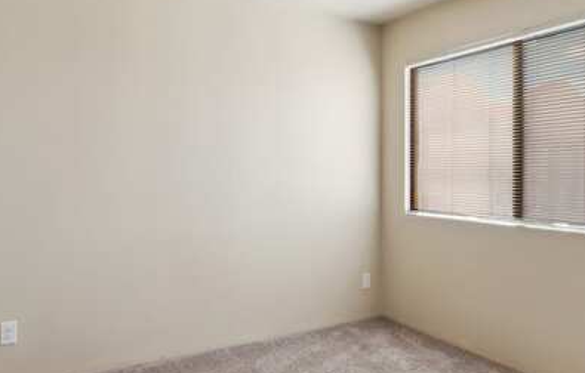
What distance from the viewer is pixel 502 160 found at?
3.10 m

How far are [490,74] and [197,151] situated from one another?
197cm

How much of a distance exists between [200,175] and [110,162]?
573mm

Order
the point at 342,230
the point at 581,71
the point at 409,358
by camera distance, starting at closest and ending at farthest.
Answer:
the point at 581,71 < the point at 409,358 < the point at 342,230

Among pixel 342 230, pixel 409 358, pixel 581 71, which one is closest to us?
pixel 581 71

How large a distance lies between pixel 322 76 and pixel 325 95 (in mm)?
146

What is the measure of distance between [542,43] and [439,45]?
2.45ft

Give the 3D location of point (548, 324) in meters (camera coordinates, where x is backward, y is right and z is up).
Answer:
(-2.77, 1.43, -0.77)

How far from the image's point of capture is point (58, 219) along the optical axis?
267 centimetres

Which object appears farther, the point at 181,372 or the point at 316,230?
the point at 316,230

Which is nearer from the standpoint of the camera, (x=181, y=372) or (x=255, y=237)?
(x=181, y=372)

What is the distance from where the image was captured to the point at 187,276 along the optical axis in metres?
3.11

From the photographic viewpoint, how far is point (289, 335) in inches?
138

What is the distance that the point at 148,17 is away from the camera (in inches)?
114

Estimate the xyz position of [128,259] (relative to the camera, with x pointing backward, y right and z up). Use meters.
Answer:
(-2.90, -0.98, -0.43)

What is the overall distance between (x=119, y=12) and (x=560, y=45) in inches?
99.9

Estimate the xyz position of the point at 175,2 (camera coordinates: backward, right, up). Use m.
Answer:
(-2.98, -0.73, 1.16)

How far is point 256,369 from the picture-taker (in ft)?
9.63

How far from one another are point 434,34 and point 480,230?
4.63 feet

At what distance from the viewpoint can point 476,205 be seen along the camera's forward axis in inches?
129

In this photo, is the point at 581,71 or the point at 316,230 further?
the point at 316,230

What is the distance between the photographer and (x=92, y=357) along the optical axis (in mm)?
2791

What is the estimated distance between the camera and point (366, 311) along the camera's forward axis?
3920mm
